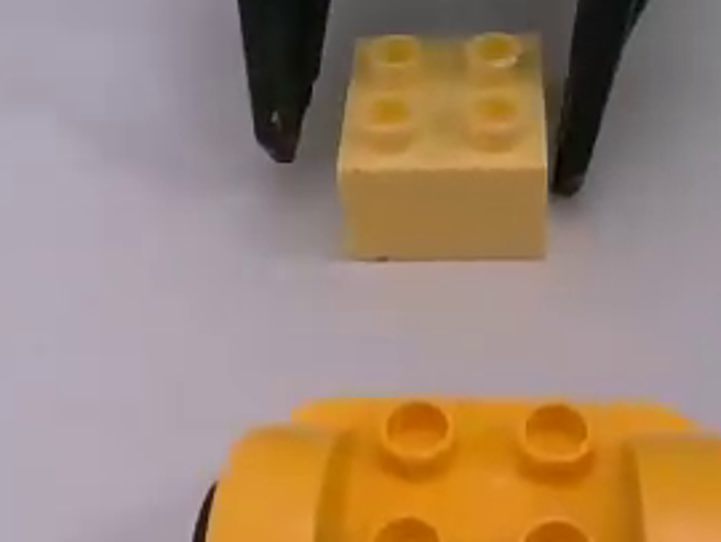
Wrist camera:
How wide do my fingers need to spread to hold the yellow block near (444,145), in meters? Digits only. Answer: 0.031
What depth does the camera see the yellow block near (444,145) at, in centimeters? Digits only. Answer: 15.9
